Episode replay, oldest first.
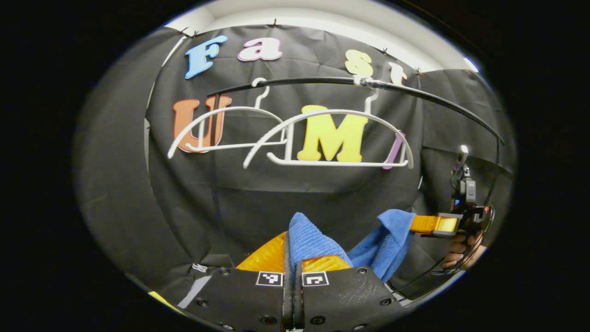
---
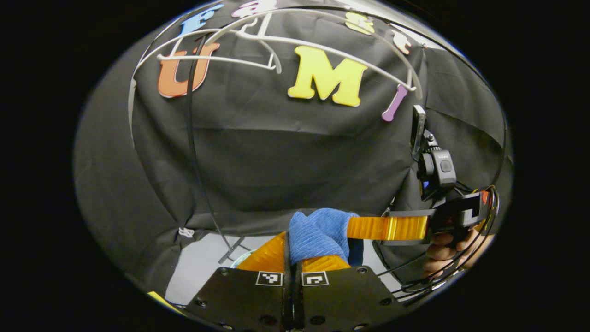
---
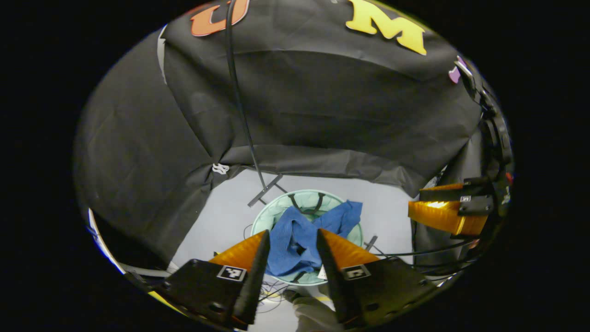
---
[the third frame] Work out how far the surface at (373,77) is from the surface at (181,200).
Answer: 140.7 cm
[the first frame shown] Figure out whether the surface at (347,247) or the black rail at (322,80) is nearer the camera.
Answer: the black rail at (322,80)
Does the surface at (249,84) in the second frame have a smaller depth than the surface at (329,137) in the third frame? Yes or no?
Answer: yes
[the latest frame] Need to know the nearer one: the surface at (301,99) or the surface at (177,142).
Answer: the surface at (301,99)
